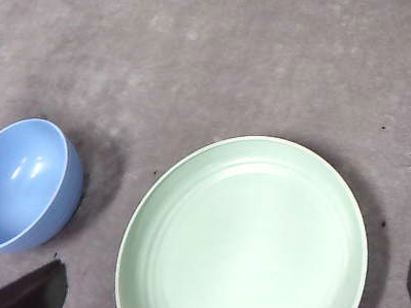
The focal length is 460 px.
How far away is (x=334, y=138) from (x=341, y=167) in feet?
0.091

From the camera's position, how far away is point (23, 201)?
493 mm

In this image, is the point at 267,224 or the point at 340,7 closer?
the point at 267,224

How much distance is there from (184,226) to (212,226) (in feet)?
0.083

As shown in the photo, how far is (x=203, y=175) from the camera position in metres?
0.401

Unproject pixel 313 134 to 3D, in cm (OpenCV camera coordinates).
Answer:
(9.2, -1.7, 39.2)

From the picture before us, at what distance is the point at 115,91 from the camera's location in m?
0.524

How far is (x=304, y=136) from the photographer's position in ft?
1.293

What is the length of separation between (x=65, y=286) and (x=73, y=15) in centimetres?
56.8

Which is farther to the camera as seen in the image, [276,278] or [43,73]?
[43,73]

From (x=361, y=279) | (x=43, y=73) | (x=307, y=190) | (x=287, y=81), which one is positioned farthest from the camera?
(x=43, y=73)

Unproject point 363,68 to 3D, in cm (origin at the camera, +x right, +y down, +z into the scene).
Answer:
(13.8, -7.5, 40.0)

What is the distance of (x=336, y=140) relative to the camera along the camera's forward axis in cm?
38.0

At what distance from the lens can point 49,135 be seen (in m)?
0.476

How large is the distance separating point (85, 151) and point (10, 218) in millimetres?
98

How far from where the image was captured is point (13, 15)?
0.698m

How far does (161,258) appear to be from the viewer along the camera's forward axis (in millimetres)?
386
